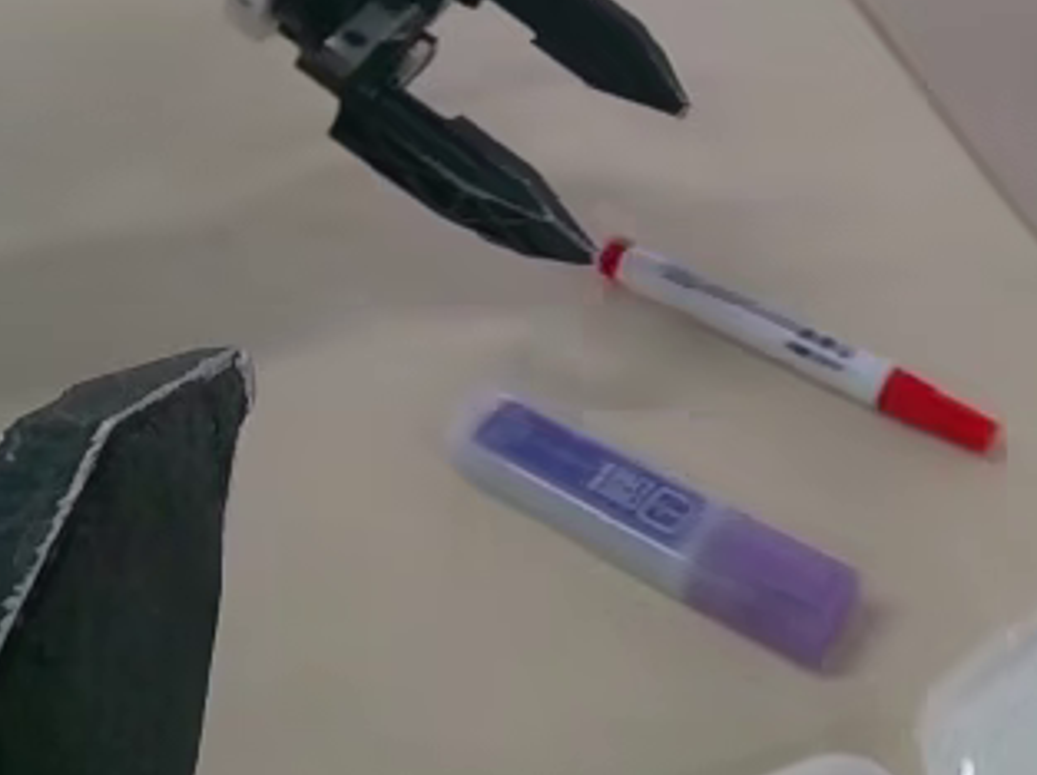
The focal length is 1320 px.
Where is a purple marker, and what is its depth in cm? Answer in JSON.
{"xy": [776, 591], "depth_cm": 30.5}
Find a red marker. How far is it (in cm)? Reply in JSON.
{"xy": [859, 375], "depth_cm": 36.2}
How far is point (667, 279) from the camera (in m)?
0.391
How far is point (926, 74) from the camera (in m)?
0.500
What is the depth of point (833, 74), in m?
0.501
